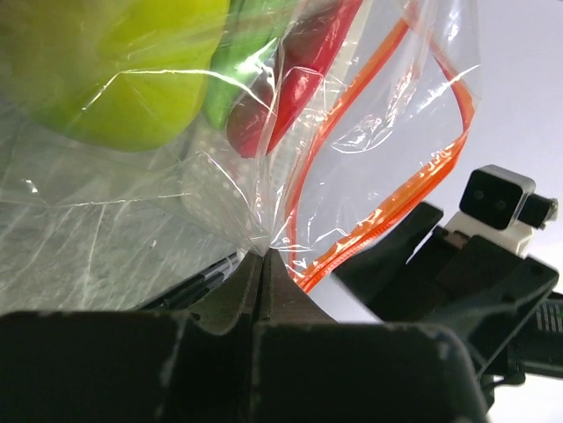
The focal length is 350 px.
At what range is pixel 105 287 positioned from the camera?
288mm

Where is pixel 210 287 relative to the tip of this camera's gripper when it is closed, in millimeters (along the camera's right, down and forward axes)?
(-108, 103, 414)

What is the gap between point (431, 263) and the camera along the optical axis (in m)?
0.274

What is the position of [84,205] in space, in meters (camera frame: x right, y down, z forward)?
(-0.128, -0.005, 0.224)

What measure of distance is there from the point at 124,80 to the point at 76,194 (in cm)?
9.5

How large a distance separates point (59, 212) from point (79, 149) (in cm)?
4.1

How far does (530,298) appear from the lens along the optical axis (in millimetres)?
213

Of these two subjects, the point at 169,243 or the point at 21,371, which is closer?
the point at 21,371

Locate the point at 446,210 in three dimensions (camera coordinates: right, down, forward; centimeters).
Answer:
(35.6, -0.8, 73.3)

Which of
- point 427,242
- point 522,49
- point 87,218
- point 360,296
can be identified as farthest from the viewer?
point 522,49

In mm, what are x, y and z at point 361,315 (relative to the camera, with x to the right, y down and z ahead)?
(188, 235, 792)

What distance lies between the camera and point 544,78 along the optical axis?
2.227 ft

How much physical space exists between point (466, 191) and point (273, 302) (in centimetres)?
25.9

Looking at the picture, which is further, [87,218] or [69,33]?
[87,218]

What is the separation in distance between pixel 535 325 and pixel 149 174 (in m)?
0.336

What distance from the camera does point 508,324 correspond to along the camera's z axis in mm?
218

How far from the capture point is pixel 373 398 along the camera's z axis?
0.094 ft

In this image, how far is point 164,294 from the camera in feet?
1.385

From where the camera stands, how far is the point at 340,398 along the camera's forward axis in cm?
2.9

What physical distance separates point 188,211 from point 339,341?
369 mm

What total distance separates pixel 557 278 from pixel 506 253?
35mm

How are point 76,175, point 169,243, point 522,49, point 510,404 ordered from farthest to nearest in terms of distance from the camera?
point 510,404
point 522,49
point 169,243
point 76,175

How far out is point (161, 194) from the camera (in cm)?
30.9

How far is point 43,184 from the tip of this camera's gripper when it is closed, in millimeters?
133

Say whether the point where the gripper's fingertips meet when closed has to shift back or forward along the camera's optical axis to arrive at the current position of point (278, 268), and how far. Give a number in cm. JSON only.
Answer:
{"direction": "back", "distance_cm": 3.4}

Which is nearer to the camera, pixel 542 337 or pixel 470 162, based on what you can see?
pixel 542 337

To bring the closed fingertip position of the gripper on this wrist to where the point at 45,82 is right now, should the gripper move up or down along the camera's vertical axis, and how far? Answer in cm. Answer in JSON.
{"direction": "up", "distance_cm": 7.4}
